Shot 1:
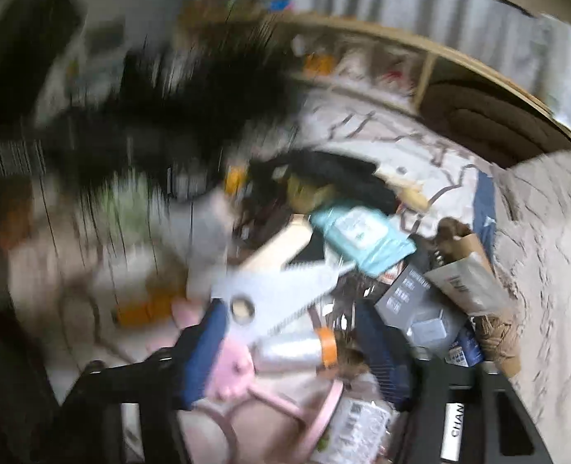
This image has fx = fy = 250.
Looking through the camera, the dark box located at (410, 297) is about 0.237 m away.
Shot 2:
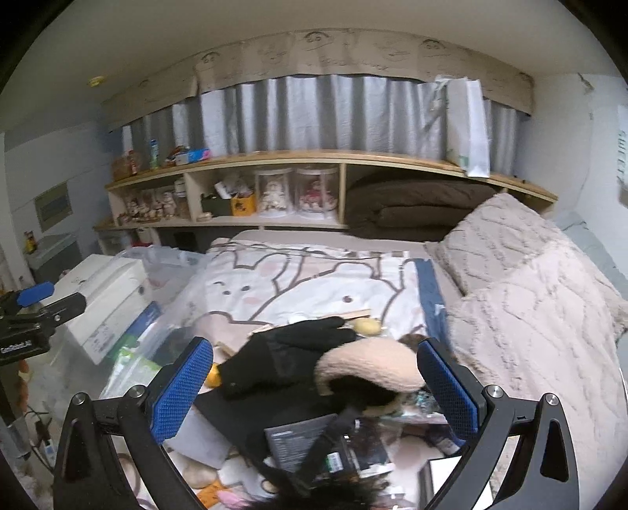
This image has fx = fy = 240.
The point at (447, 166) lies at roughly 0.740 m from the camera.
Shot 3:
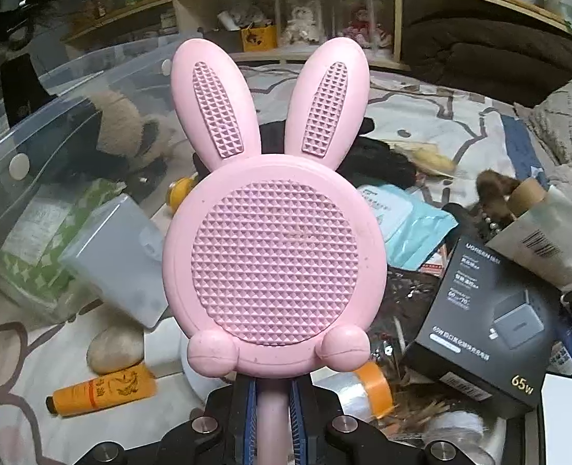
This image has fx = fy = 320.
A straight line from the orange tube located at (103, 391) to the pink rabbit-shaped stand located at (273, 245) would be 0.234 m long.
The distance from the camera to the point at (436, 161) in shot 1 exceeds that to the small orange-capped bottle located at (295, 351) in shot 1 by 0.310 m.
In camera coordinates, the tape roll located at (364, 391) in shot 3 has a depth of 0.183 m.
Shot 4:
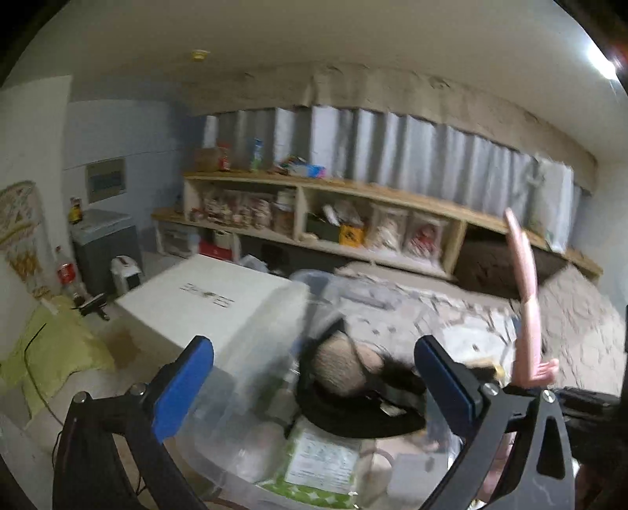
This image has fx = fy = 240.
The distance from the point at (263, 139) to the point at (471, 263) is 1.209 m.
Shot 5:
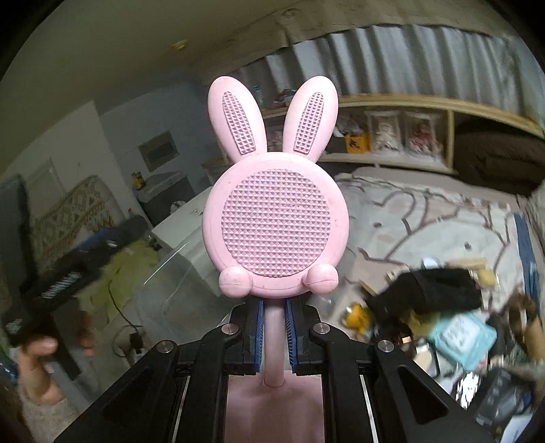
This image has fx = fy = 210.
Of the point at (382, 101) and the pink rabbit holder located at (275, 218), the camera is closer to the pink rabbit holder located at (275, 218).
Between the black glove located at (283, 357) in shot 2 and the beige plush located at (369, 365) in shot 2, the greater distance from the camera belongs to the black glove.
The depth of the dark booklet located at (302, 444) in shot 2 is 0.256 m.
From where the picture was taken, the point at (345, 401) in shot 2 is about 0.311 m away.
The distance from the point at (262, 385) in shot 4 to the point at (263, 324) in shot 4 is 0.110 m.
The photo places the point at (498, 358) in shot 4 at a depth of 0.518 m.
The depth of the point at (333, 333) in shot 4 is 0.246 m.
